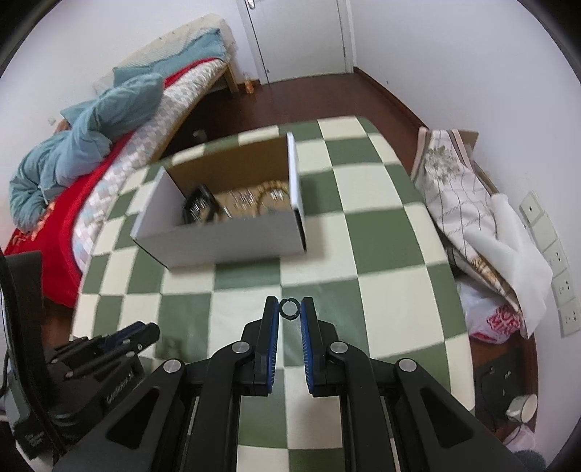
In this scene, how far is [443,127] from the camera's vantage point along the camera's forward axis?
774 millimetres

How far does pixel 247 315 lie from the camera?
211mm

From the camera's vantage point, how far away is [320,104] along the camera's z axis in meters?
1.336

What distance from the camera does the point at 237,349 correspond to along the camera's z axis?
0.073 meters

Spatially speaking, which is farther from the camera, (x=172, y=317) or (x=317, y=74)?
(x=317, y=74)

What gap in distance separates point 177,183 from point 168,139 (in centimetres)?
58.8

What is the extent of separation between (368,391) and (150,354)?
0.251 metres

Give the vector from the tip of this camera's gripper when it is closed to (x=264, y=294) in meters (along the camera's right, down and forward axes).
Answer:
(-0.025, 0.011, 0.091)

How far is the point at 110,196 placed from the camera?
0.428 metres

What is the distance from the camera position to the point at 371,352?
0.563 feet

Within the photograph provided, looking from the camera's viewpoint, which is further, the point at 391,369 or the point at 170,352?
the point at 170,352

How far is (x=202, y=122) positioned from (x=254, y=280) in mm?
1809

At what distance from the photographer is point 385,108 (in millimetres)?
1211

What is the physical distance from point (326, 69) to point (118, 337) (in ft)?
8.110

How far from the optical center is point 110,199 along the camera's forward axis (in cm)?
42.6

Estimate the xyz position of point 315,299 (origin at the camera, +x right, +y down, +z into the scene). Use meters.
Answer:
(0.025, 0.050, 0.208)

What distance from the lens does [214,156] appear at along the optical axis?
25.7cm

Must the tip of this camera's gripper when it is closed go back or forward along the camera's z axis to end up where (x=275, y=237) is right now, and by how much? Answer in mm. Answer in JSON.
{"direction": "forward", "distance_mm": 79}

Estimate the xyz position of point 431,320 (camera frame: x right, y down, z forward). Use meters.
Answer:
(0.135, 0.070, 0.173)

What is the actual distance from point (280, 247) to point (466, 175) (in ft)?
2.250

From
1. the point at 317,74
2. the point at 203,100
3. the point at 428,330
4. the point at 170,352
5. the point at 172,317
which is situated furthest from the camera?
the point at 203,100

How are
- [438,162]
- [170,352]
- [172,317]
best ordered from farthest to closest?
1. [438,162]
2. [172,317]
3. [170,352]

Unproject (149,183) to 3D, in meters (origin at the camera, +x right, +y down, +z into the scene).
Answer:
(-0.287, -0.131, 0.383)

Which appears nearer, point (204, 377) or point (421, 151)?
point (204, 377)

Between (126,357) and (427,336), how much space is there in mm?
250

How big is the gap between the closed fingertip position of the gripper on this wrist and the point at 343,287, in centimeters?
9.5

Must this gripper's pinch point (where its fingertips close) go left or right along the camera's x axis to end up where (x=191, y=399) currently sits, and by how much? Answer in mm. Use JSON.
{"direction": "left", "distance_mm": 34}
